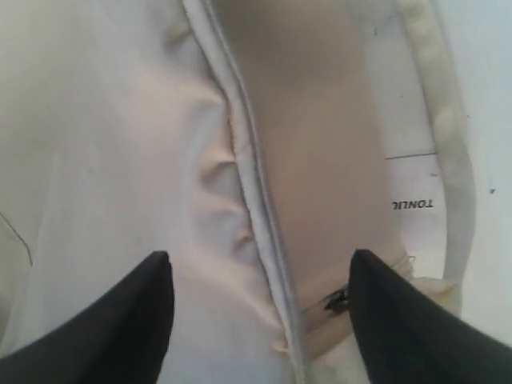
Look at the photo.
Relative to my fingers, the white label at 412,205 is on my right.
In this image, the depth of the white label at 412,205 is roughly 27.9 cm.
